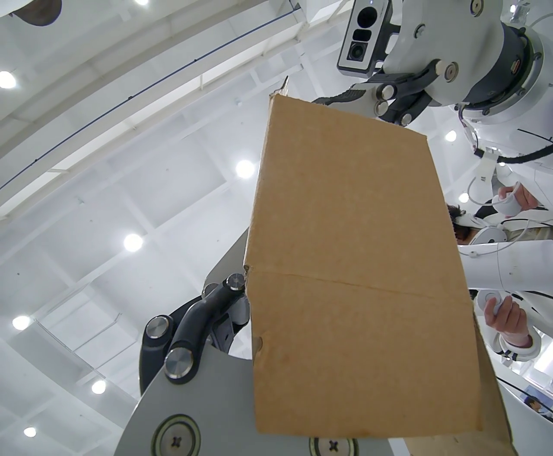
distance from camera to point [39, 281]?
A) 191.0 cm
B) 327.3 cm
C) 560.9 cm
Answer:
B
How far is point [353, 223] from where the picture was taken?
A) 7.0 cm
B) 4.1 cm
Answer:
A
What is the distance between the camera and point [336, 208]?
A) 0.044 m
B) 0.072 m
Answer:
B
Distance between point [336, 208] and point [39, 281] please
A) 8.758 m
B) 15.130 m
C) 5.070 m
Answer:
C
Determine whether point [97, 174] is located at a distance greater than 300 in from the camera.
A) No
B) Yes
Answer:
A
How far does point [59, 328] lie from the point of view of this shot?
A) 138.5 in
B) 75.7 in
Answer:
A
